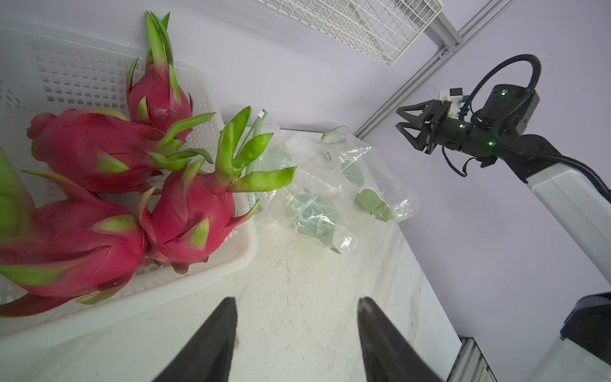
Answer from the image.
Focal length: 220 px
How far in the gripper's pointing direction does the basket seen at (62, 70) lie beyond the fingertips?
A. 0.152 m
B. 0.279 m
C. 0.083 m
B
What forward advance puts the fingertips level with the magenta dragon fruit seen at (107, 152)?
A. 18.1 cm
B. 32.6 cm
A
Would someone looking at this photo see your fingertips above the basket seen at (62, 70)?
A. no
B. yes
A
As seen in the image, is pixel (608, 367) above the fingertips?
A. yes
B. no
B
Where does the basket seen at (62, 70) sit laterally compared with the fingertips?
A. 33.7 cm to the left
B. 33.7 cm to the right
A
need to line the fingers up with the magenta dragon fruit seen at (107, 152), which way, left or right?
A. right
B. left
B
